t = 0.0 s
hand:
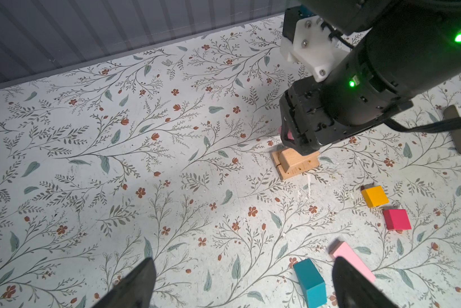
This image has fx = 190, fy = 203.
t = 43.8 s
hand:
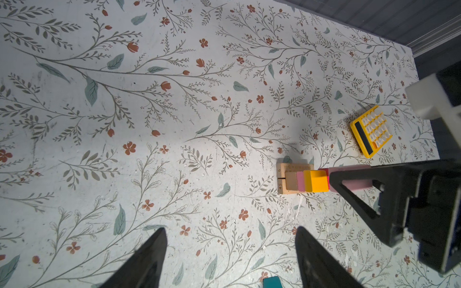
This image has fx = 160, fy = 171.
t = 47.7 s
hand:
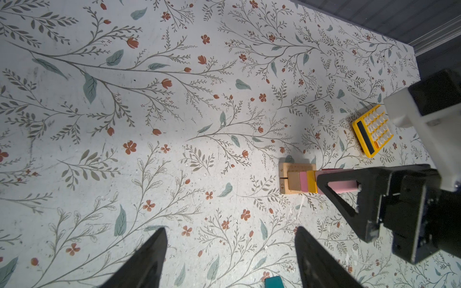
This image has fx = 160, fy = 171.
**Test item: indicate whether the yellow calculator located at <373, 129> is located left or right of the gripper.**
right

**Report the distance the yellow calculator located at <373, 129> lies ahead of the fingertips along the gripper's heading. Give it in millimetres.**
approximately 289 mm

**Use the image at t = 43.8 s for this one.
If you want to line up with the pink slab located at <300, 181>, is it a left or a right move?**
right

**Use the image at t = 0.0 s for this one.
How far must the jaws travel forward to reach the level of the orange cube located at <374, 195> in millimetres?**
approximately 201 mm

